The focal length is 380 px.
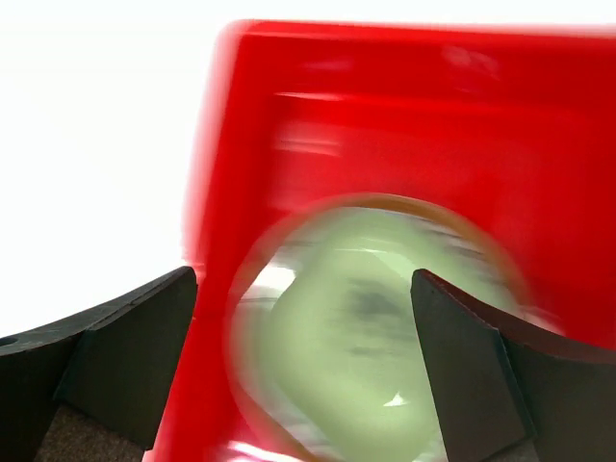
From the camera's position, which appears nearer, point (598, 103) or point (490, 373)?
point (490, 373)

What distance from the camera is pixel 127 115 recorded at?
0.377 metres

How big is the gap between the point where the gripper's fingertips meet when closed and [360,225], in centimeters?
12.6

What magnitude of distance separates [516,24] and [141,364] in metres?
0.379

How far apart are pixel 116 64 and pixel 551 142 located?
41.9cm

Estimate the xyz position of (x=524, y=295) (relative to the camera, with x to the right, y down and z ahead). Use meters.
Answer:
(0.159, 0.052, 0.286)

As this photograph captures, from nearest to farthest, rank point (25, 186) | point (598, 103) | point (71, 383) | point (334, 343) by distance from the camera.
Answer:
point (71, 383)
point (334, 343)
point (598, 103)
point (25, 186)

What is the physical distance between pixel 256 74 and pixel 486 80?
6.80 inches

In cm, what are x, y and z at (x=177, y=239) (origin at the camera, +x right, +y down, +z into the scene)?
(-12.8, 1.0, 34.8)

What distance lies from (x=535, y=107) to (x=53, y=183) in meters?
0.453

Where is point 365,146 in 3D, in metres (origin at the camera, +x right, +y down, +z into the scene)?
(0.042, -0.071, 0.328)

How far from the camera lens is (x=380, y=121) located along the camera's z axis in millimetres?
328

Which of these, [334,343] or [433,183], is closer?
[334,343]

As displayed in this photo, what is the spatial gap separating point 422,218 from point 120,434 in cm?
22.5

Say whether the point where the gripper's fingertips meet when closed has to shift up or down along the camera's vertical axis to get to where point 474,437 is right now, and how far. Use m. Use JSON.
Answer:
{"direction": "down", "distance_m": 0.030}

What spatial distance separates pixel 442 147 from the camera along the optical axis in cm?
31.6

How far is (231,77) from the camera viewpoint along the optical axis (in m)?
0.269

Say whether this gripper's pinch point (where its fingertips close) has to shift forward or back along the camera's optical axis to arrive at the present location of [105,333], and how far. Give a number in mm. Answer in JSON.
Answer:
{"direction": "back", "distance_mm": 63}

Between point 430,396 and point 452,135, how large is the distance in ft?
0.671

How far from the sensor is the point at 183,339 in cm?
13.6

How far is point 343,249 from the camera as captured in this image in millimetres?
266

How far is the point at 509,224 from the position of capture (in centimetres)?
29.9

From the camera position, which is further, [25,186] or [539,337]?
[25,186]

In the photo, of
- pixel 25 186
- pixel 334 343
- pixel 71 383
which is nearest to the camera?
pixel 71 383

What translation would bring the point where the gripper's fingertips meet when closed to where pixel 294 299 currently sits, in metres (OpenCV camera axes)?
(-0.010, 0.031, 0.117)

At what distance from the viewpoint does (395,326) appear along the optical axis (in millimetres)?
253

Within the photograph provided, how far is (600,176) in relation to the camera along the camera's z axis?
0.953 feet
